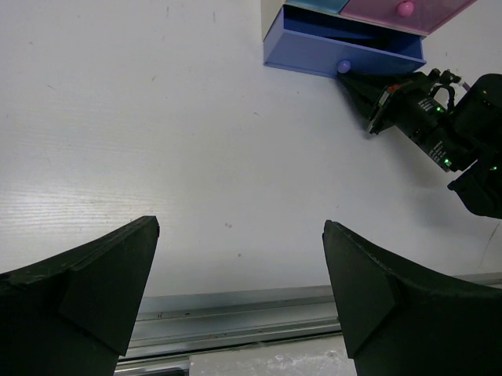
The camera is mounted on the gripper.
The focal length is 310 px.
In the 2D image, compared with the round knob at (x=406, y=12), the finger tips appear lower.
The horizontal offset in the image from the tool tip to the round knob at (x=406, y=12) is 20 centimetres right.
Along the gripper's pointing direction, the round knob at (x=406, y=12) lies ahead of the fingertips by 33 centimetres.
